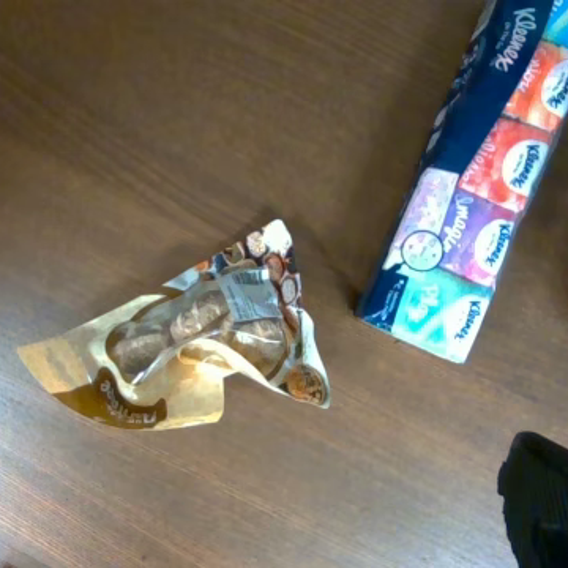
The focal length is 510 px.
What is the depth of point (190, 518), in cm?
40.2
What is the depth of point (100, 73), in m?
0.403
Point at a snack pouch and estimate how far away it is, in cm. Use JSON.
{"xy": [138, 368], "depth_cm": 35.8}
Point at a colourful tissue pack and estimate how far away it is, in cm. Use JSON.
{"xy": [537, 37], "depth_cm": 32.5}
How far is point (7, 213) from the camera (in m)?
0.407
